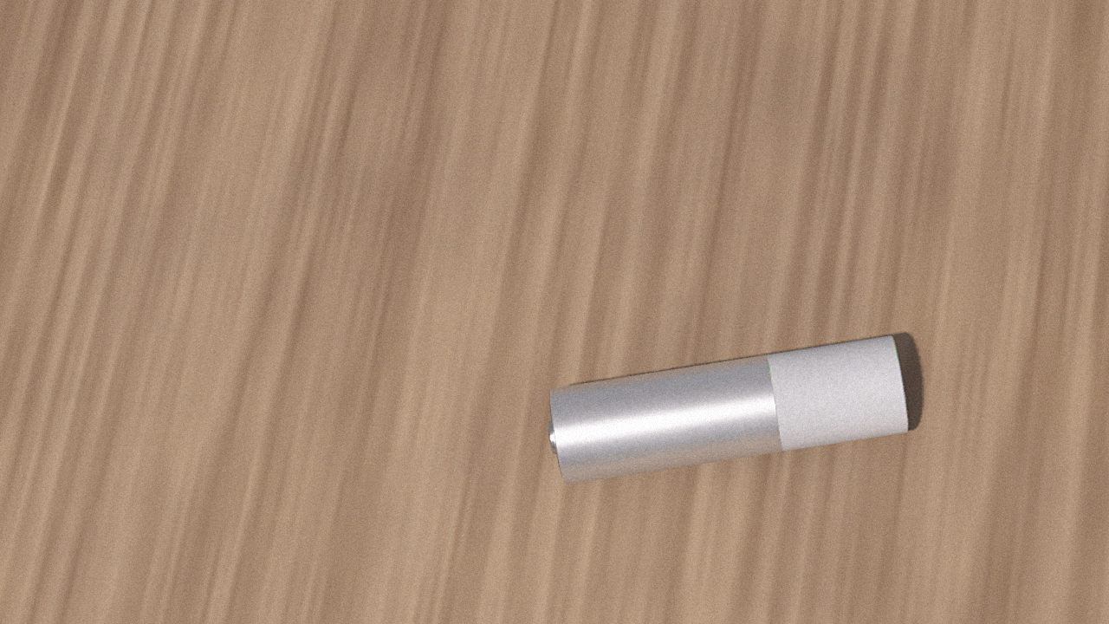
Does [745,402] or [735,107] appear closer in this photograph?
[745,402]

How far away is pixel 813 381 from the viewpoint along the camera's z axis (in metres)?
0.47

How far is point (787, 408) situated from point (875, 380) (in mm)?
17

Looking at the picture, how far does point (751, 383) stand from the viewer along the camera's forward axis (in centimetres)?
47.3

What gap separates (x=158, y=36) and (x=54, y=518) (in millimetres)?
105

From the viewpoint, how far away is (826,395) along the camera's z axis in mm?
470

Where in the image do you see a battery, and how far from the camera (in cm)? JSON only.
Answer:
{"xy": [728, 410], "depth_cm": 47.2}

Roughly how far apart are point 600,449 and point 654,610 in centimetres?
3.2

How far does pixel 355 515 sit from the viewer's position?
493 mm

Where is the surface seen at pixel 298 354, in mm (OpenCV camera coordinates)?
(-50, 8, 506)

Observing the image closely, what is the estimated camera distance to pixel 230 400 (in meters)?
0.50

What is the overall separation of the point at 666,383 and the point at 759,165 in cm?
5.6

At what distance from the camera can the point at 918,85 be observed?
510 mm

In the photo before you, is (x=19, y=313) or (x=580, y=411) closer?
(x=580, y=411)

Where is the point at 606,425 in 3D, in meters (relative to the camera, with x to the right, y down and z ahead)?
(0.010, 0.021, 0.474)

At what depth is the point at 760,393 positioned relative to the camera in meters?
0.47

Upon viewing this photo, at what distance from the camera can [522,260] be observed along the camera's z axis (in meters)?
0.51
